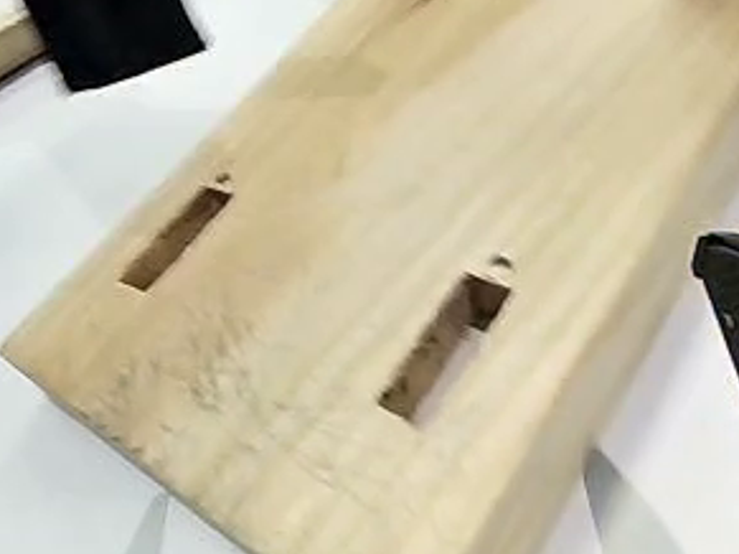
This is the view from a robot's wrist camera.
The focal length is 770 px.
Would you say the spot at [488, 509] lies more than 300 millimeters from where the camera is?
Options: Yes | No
No

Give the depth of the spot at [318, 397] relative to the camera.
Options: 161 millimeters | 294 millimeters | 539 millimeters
161 millimeters

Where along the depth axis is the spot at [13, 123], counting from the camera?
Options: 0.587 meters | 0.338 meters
0.338 meters

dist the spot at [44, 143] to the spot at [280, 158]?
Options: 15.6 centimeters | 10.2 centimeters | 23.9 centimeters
15.6 centimeters

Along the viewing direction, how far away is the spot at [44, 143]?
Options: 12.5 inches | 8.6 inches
12.5 inches

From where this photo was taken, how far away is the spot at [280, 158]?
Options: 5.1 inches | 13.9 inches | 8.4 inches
8.4 inches

